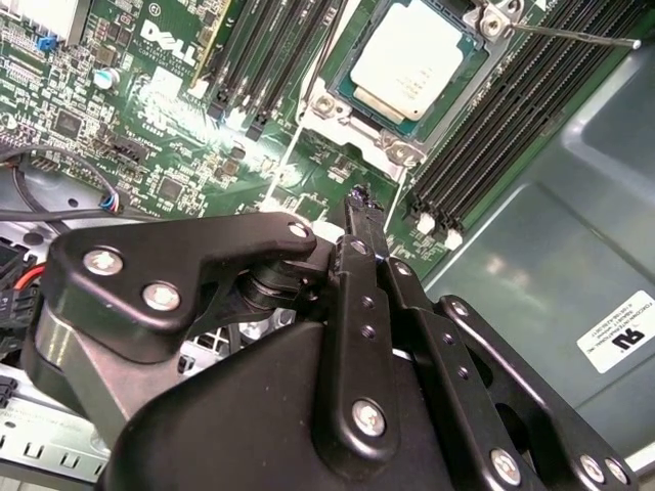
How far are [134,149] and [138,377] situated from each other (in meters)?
0.18

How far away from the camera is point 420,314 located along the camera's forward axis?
0.10 m

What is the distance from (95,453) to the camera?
218 millimetres

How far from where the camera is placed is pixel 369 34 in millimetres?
184

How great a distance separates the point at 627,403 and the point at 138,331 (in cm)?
14.9

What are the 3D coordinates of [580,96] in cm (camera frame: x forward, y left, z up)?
(20.5, -13.0, 7.5)

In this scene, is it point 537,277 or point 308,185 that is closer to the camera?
point 537,277

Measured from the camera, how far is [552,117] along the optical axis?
20.9 centimetres

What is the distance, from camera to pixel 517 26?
0.18 meters

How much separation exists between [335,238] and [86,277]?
0.280 ft

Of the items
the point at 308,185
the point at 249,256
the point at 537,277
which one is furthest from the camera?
the point at 308,185

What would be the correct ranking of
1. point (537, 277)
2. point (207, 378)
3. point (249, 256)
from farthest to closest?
point (537, 277), point (249, 256), point (207, 378)

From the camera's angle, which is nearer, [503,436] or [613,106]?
[503,436]

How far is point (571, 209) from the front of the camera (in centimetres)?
18.7

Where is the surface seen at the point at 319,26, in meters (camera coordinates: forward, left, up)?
(0.185, 0.003, 0.100)

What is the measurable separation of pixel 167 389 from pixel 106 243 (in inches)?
1.13

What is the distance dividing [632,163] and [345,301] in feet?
0.52

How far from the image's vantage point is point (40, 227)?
253mm

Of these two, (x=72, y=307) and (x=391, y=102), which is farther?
(x=391, y=102)

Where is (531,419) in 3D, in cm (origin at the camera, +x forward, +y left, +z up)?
(9.4, -4.8, -4.2)

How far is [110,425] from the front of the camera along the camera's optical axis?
0.06 m

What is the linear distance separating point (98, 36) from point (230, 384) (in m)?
0.19

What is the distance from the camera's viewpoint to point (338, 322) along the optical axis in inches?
3.32
